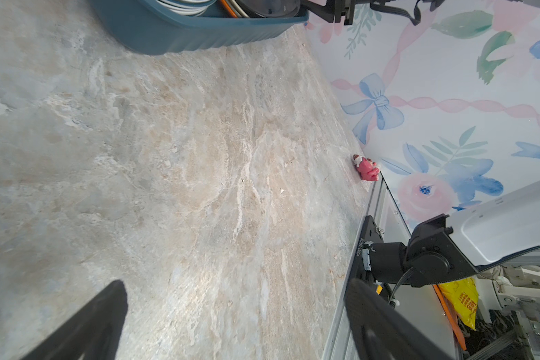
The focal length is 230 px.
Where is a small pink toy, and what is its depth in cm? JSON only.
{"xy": [366, 166], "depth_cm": 51.8}
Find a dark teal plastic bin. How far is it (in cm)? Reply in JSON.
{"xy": [154, 31], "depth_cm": 18.7}
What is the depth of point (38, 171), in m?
0.153
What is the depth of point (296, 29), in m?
0.523
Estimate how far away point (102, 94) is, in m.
0.194
